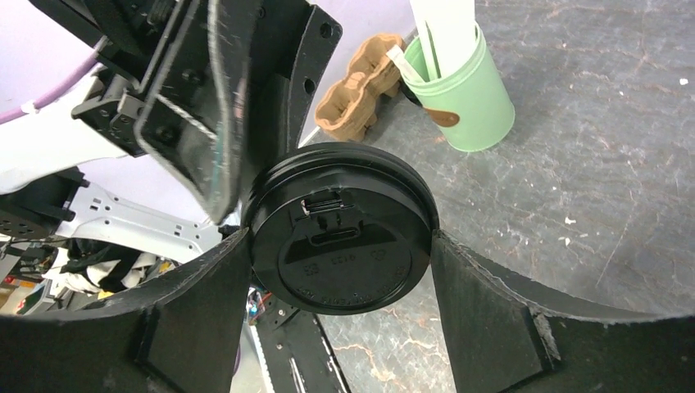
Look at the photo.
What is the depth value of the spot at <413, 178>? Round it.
6 in
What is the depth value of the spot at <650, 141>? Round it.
16 in
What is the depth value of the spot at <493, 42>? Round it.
23 in
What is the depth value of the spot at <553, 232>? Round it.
16 in
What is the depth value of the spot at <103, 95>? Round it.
11 in
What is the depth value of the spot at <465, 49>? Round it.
17 in
